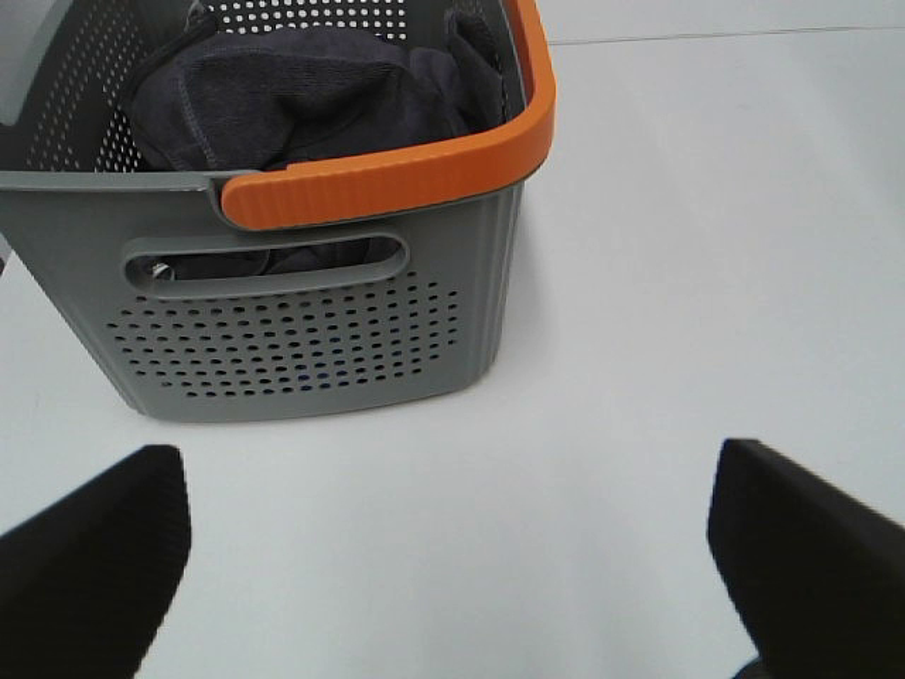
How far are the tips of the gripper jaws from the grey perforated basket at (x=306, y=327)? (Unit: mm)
234 millimeters
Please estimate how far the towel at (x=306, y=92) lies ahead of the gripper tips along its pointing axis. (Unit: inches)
13.5 inches
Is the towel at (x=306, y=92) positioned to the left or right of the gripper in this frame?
Left
